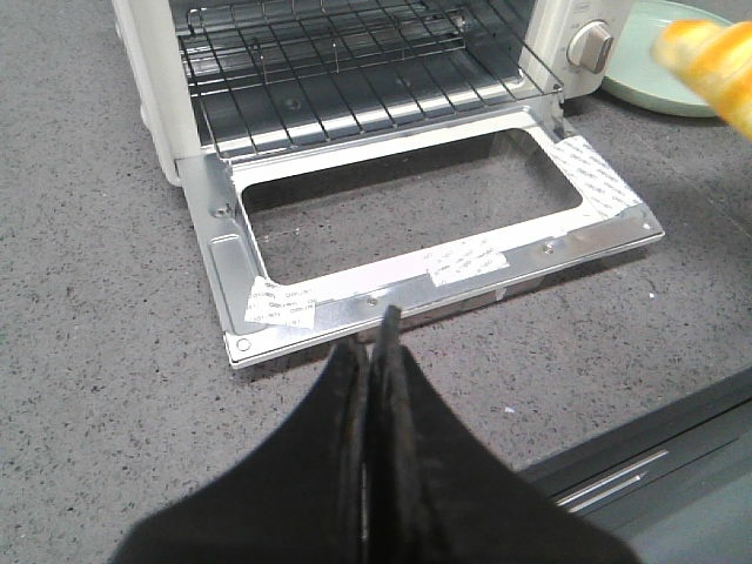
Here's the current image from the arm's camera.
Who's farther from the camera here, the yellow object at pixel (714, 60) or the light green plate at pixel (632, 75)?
The light green plate.
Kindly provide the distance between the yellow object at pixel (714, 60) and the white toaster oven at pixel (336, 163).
23.3 cm.
